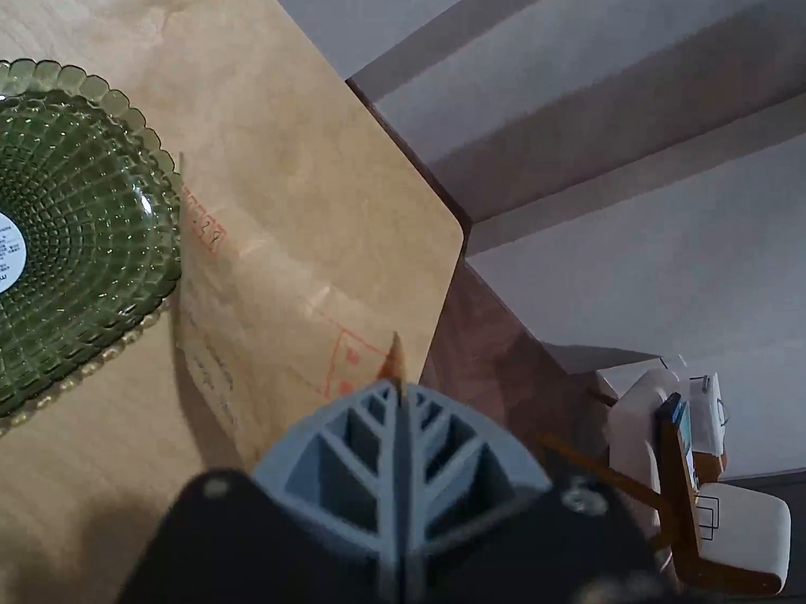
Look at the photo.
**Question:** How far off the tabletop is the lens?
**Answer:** The camera is at 28.5 centimeters.

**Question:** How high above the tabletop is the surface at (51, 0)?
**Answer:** Its height is 0.0 centimeters.

